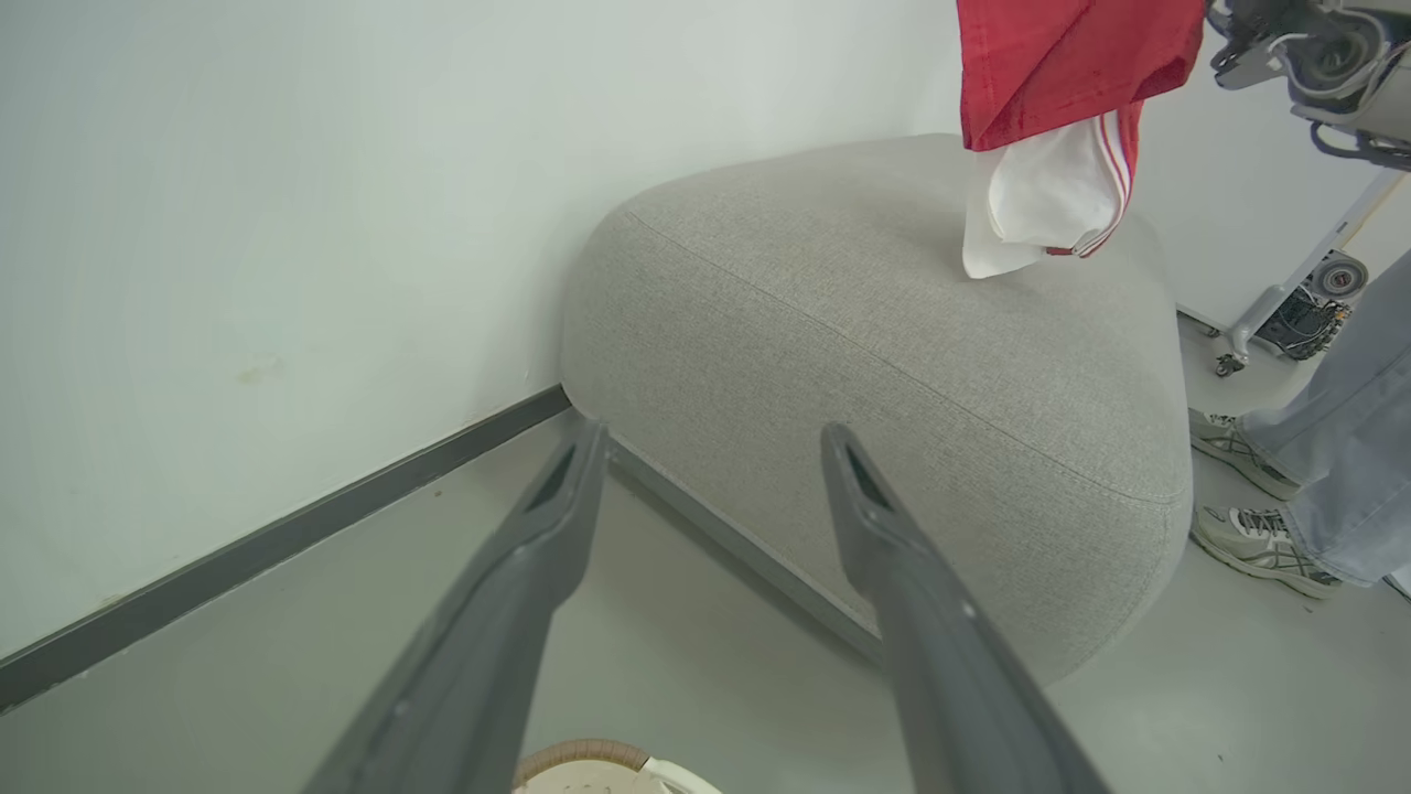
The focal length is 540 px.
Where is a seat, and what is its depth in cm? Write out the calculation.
Location: (881, 332)
Opposite edges: (585, 246), (1190, 523)
Span in the image = sqrt((1190 - 585)**2 + (523 - 246)**2) = 665 px
True span ~ 52.8 cm
Depth = focal length * true span / span in the image = 540 * 52.8 / 665 = 42.9 cm
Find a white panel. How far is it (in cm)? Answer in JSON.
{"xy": [1047, 192], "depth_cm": 37.4}
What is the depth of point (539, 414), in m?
0.684
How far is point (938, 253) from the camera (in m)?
0.490
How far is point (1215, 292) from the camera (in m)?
1.280
